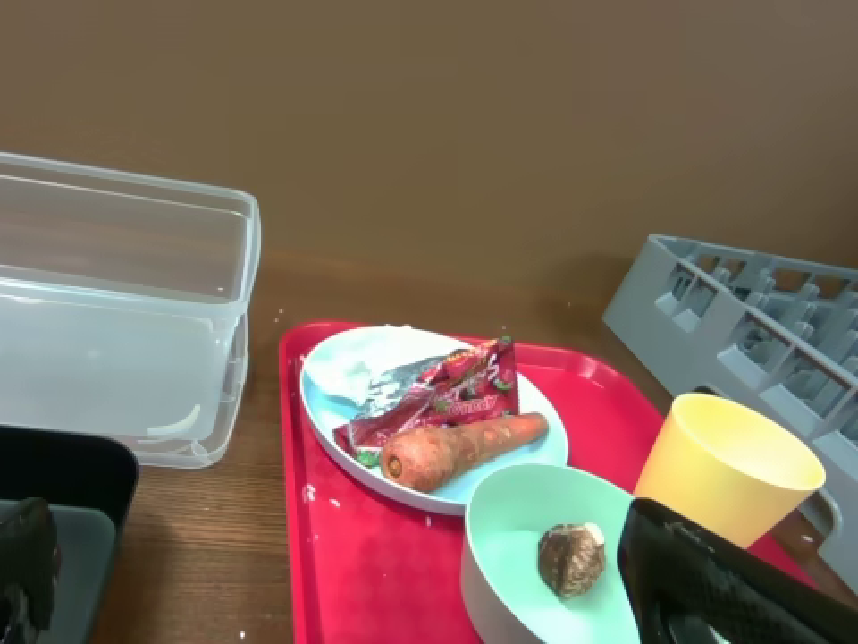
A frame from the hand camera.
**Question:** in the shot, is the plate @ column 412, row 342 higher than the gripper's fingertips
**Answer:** yes

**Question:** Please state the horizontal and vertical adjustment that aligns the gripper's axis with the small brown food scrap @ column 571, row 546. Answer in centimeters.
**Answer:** right 11.4 cm; down 15.6 cm

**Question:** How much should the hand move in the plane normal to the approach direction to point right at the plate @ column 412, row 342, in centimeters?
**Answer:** right 5.2 cm; down 14.3 cm

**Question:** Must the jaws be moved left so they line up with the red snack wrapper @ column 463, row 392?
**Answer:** no

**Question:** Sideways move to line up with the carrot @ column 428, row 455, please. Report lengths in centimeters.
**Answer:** right 4.6 cm

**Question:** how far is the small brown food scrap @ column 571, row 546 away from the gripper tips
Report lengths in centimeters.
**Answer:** 23.9 cm

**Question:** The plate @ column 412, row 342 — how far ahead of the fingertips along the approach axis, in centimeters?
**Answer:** 33.5 cm

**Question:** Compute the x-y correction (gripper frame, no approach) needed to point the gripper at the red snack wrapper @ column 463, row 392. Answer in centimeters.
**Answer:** right 7.7 cm; down 13.3 cm

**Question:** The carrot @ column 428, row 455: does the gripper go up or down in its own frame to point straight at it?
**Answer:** down

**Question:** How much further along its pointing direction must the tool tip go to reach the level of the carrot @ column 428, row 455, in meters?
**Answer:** 0.184 m

